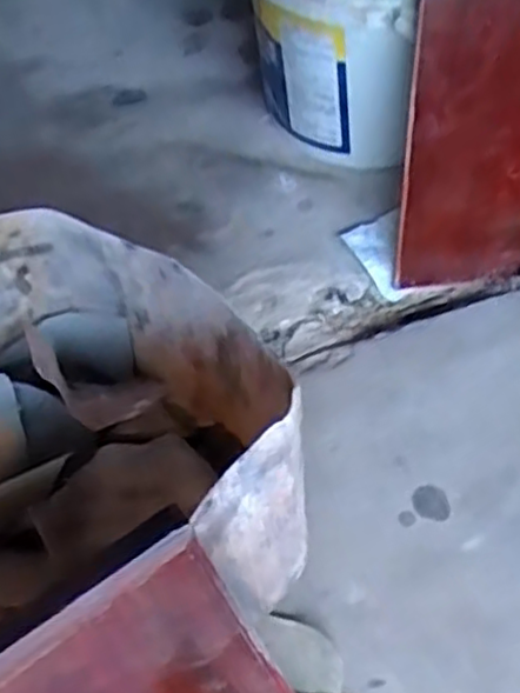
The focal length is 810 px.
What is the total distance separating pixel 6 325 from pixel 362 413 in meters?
0.24

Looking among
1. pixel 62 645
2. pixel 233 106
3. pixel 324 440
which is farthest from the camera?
pixel 233 106

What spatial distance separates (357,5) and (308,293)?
0.658ft

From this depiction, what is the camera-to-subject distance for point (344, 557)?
510mm

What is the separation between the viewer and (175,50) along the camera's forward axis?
0.76m

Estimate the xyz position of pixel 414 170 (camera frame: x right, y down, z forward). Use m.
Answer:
(0.108, -0.122, 0.571)

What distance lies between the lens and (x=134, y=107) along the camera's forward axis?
2.353 feet

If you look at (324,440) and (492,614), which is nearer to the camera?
(492,614)

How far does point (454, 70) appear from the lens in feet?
1.74

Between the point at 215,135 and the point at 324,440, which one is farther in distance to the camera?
the point at 215,135

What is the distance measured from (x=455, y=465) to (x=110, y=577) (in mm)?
305

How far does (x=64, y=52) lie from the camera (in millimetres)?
734

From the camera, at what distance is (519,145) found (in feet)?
1.88

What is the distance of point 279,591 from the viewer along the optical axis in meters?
0.46

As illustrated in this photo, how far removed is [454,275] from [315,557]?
25.0 centimetres

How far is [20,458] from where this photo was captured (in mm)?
453

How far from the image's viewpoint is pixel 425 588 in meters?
0.50

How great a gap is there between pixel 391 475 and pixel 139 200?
309 millimetres

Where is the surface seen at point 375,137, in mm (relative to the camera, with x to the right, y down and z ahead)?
(89, -160, 634)

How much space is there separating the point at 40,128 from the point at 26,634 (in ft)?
1.78

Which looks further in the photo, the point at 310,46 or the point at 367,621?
the point at 310,46

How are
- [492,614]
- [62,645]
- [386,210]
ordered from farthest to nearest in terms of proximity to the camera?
1. [386,210]
2. [492,614]
3. [62,645]

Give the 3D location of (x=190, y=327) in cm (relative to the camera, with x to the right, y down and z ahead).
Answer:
(-3.9, -1.0, 46.0)
